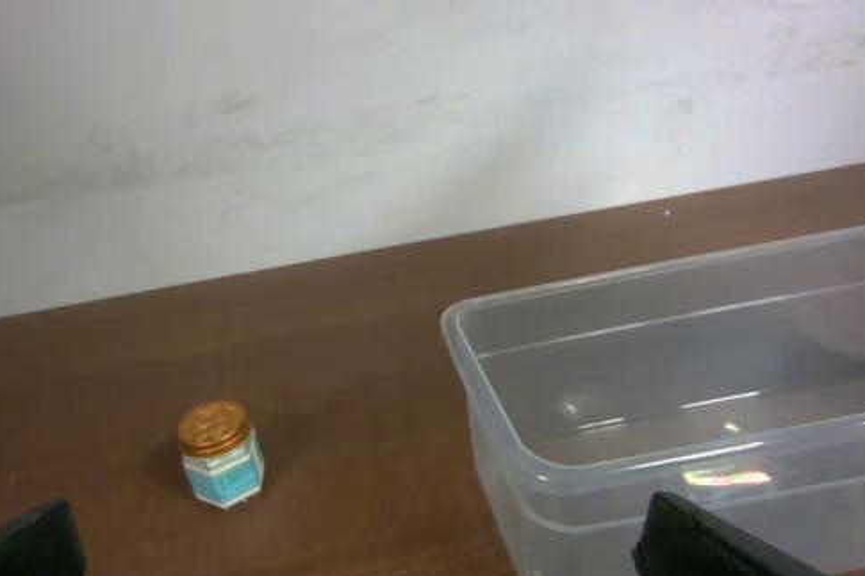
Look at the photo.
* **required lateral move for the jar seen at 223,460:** left
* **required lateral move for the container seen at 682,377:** right
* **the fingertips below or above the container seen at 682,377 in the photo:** below
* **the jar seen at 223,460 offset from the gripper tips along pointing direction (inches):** 7.0
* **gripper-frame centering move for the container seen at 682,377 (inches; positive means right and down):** [7.3, 4.2]
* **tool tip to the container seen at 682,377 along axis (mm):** 219
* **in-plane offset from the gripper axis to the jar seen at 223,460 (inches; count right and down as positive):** [-3.0, 5.3]
